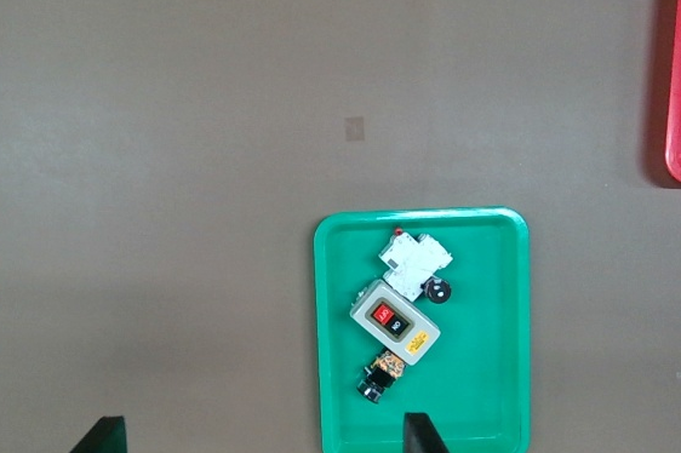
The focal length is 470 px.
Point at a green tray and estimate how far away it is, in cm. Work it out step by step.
Pixel: (469, 383)
Opposite edges: (319, 342), (529, 335)
Apparent size = √((529 - 319)² + (342 - 335)²) = 210 px
True size ≈ 26.4 cm
Distance = focal length × true size / apparent size = 470 × 26.4 / 210 = 59.1 cm
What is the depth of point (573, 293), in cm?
60.2
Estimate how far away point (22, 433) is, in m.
0.631
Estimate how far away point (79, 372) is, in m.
0.622
